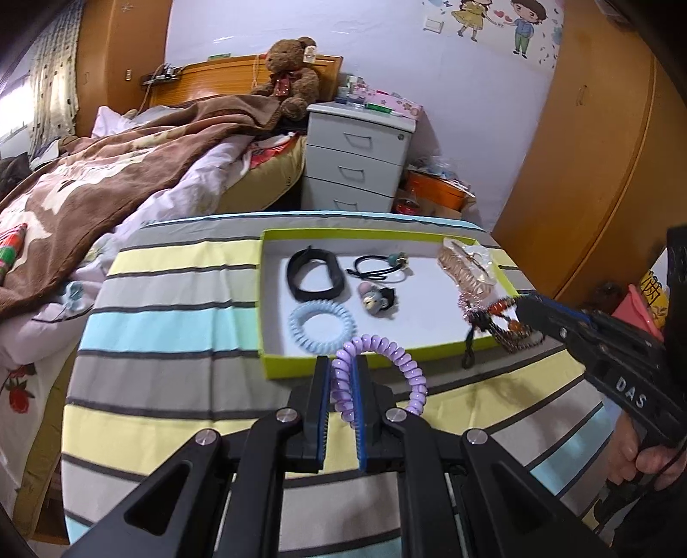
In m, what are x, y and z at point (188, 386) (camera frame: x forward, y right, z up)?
(0.166, -0.113, -0.068)

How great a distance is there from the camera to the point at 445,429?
0.175m

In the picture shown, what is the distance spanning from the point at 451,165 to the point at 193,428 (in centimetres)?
146.6

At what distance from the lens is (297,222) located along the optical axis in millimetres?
332

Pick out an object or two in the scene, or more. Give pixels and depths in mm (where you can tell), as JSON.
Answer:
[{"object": "table", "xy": [172, 326], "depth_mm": 197}, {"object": "wooden wardrobe", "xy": [593, 172]}, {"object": "black elastic", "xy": [380, 264], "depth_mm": 295}, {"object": "small charm", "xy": [378, 301], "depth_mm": 232}, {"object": "purple spiral hair tie", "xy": [399, 363]}, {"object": "brown blanket", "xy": [107, 180]}]

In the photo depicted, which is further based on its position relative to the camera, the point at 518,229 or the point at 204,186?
the point at 518,229

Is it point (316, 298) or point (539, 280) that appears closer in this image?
point (316, 298)

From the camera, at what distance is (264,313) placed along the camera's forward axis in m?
0.221

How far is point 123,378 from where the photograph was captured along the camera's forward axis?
15.3 cm

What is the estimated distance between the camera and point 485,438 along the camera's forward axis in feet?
0.206

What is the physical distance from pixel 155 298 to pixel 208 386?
11.2cm

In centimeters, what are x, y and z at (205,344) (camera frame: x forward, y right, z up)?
(19.3, -10.9, -4.0)

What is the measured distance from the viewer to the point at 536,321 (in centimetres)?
13.3

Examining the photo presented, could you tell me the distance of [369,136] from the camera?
824mm

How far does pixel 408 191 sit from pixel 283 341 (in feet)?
3.486

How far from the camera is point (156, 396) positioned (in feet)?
0.503

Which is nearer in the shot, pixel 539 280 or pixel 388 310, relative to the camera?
pixel 388 310

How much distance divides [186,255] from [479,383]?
32.9cm
